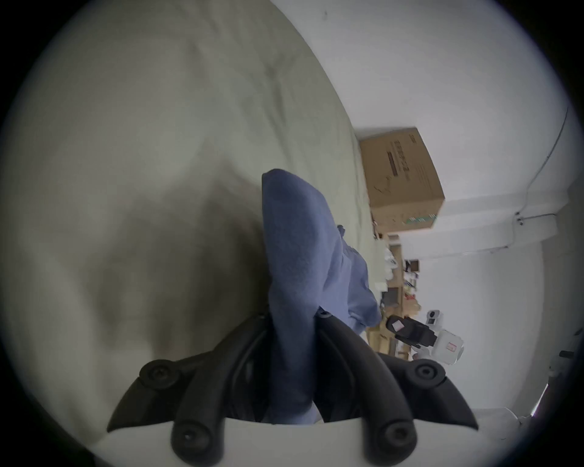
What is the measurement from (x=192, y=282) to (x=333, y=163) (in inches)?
15.21

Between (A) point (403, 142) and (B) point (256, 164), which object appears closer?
(B) point (256, 164)

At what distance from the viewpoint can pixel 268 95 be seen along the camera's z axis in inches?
7.08

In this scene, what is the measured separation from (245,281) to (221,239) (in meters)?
0.039

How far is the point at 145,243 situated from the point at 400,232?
61.72 inches

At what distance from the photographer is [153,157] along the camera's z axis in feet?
0.245

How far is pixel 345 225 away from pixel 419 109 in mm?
1147

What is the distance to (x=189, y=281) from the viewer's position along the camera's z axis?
0.094 m

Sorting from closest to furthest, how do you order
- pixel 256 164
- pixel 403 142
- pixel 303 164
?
1. pixel 256 164
2. pixel 303 164
3. pixel 403 142

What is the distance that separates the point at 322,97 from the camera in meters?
0.432

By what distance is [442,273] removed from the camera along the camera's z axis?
92.05 inches

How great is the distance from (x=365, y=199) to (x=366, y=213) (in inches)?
3.50

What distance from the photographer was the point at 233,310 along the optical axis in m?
0.119

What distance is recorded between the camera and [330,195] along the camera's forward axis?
0.326 meters

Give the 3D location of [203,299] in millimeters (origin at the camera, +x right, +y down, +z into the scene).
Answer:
(-59, 43, 100)

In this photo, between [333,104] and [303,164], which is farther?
[333,104]

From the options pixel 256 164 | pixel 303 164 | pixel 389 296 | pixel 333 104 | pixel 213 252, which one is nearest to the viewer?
pixel 213 252

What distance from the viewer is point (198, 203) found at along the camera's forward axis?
0.103 metres

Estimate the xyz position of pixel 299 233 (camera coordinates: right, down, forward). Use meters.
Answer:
(0.004, 0.000, 0.088)

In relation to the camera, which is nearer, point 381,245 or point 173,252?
point 173,252

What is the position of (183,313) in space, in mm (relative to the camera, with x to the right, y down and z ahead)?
(-67, 49, 86)

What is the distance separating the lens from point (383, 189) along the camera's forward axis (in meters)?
0.973

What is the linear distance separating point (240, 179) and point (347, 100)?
3.656 feet
